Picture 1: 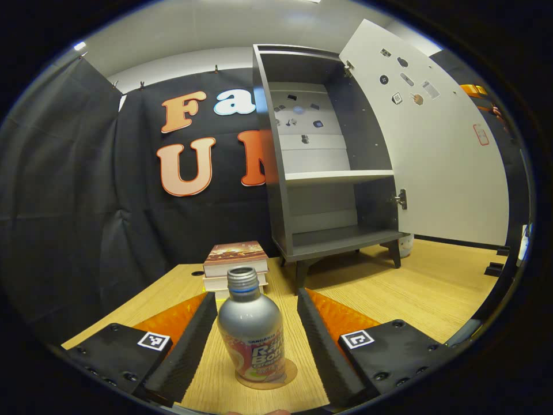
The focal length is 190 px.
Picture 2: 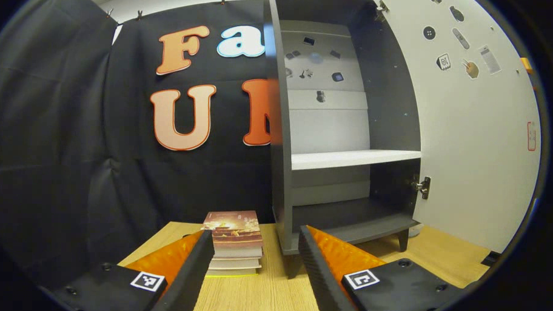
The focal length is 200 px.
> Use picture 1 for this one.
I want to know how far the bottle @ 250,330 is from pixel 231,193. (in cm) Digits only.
73.4
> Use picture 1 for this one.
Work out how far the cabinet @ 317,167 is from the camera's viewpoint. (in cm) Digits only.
71.5
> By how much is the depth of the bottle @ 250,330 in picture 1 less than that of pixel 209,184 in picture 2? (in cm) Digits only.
63.8
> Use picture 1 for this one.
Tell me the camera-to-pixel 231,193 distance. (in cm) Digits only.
80.5
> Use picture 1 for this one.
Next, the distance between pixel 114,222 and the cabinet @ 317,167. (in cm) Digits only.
98.6
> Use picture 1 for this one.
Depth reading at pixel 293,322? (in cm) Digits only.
32.2
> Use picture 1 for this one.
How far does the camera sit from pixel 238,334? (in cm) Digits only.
11.7
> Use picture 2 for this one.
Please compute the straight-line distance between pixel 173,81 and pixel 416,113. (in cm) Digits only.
90.7
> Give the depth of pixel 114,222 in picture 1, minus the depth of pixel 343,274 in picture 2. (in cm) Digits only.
55.0
